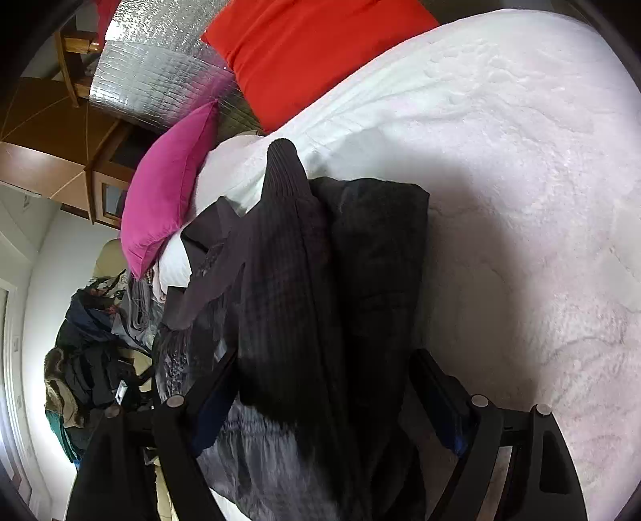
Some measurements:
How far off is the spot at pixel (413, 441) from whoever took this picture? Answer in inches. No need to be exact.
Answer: The spot at pixel (413, 441) sits about 4in away.
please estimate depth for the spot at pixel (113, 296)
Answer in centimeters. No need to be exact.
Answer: It's roughly 68cm from the lens.
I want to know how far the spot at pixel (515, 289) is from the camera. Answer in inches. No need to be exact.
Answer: Maybe 3in.
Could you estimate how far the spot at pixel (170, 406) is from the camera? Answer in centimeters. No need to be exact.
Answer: It's roughly 7cm from the lens.
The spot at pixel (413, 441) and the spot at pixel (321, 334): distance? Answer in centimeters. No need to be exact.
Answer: Looks like 8cm.
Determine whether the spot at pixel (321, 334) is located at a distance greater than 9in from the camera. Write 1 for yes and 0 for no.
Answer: 0
